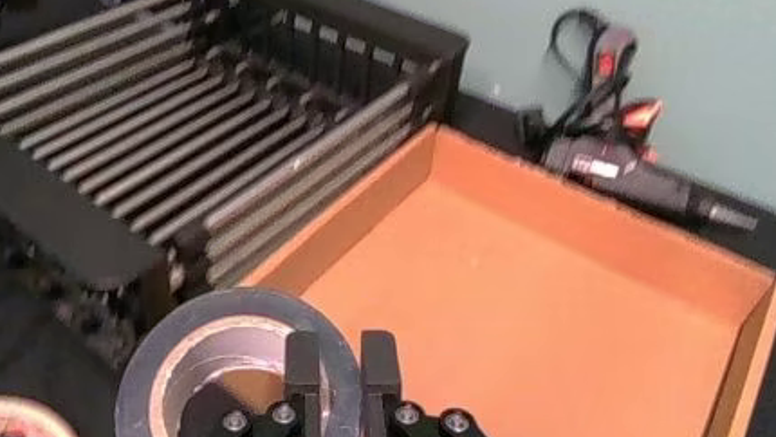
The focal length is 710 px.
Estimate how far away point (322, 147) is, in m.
0.35
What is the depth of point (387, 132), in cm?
40.5
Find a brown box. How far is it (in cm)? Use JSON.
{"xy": [601, 340], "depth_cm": 35.6}
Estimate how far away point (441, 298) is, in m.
0.38
